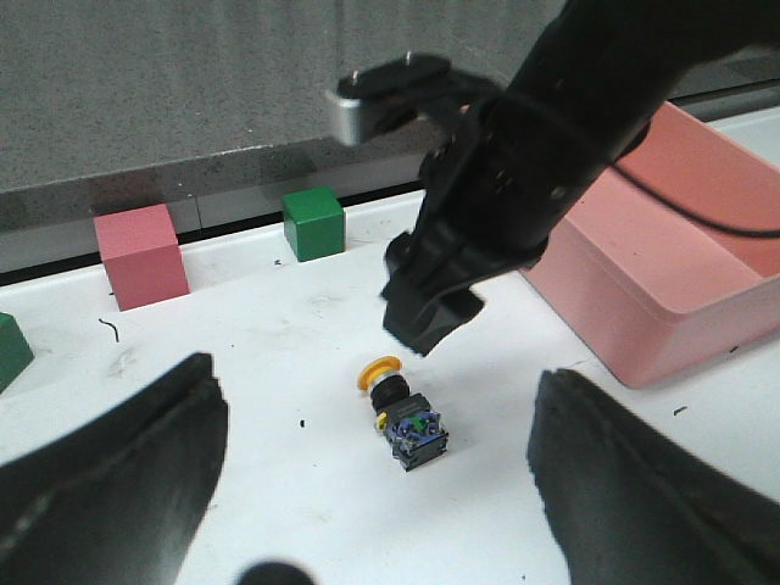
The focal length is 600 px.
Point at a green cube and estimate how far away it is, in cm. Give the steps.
Location: (312, 210)
Endpoints: (307, 191), (321, 256)
Size in the image = √((321 − 307)² + (256 − 191)²) = 66 px
Real size ≈ 6.4 cm
Depth = focal length × real size / size in the image = 600 × 6.4 / 66 = 58.2 cm
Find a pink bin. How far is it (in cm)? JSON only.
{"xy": [656, 267], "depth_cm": 58.9}
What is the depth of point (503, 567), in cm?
36.7
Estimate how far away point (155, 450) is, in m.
0.09
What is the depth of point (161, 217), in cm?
51.7
